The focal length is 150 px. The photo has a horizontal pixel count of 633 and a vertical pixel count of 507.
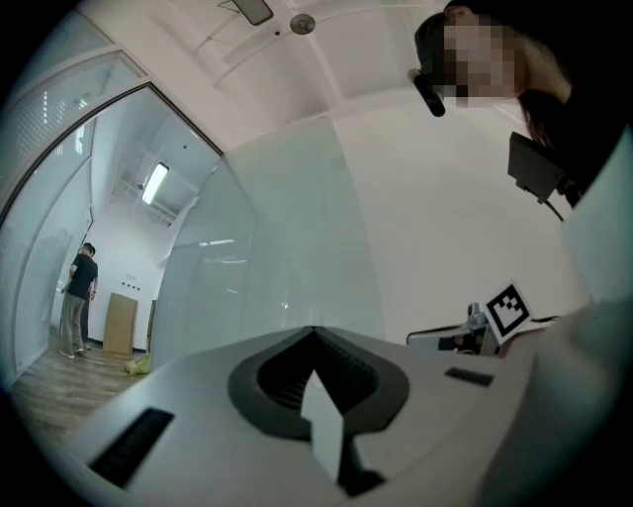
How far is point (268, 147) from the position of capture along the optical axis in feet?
2.52

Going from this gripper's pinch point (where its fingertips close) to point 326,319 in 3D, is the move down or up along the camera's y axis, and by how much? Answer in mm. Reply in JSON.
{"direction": "down", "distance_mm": 86}

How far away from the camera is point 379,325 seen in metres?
0.26

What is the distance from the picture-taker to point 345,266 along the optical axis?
1.104 feet

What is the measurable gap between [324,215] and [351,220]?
0.257ft

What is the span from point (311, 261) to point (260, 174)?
52.9cm

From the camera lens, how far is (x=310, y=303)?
32.3cm

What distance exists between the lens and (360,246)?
0.35 metres

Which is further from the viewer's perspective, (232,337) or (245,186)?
(245,186)

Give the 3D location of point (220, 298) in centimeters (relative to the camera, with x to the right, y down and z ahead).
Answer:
(-29.0, 13.8, 40.1)

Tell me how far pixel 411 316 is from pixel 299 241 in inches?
12.61

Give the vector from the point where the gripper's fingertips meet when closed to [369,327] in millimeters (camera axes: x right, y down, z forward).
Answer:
(99, 93, 157)

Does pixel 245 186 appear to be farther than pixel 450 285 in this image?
Yes

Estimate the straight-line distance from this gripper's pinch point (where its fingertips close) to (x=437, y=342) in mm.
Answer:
180

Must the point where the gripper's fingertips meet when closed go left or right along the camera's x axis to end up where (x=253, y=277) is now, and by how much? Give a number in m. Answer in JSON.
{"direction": "left", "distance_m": 0.180}

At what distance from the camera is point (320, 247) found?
0.38 meters

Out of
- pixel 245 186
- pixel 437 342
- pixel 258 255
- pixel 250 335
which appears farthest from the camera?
pixel 245 186

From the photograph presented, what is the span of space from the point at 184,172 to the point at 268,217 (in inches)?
130.88

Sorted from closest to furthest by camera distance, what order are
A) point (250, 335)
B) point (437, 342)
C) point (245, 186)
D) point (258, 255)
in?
point (437, 342) < point (250, 335) < point (258, 255) < point (245, 186)

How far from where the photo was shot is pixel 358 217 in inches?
15.12

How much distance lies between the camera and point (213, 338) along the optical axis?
352mm

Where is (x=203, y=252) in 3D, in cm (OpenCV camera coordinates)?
(-45.1, -0.5, 52.0)

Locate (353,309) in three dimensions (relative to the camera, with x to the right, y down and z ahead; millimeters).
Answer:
(79, 116, 292)

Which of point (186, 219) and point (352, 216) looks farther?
point (186, 219)

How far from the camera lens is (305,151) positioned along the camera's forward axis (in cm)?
61.5

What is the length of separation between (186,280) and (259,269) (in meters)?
0.38

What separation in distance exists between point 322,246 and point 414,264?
220mm
